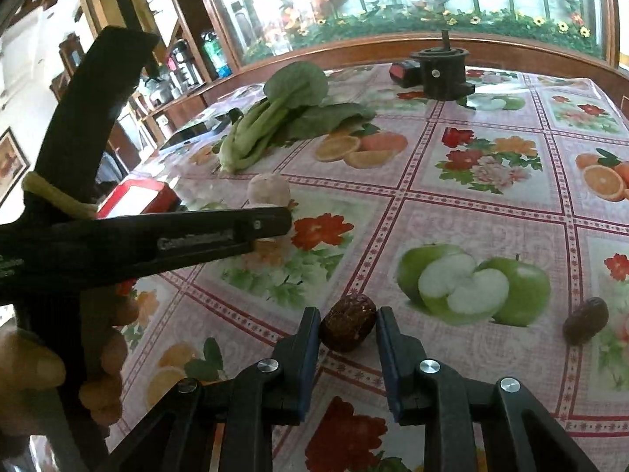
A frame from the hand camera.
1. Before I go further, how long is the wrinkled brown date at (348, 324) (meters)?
0.029 meters or so.
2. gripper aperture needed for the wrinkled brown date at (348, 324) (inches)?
0.8 inches
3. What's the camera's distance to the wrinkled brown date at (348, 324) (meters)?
I'd estimate 0.110 meters.
